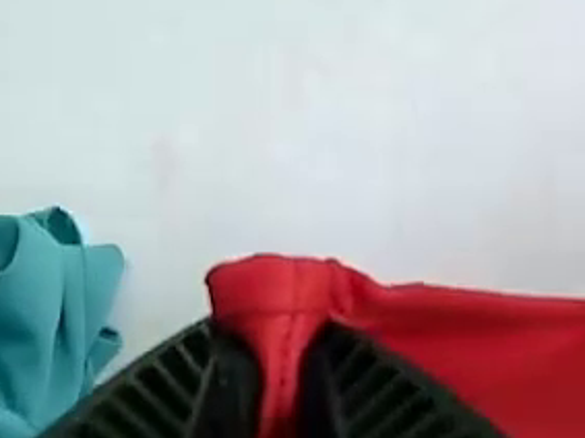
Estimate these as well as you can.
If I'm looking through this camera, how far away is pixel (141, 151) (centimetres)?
Approximately 43.3 cm.
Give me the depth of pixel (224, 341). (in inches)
I'd say 5.1 in.
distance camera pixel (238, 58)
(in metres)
That's 0.451 m.
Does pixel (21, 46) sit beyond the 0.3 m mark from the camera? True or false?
true
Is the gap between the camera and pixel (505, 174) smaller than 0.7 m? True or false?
true
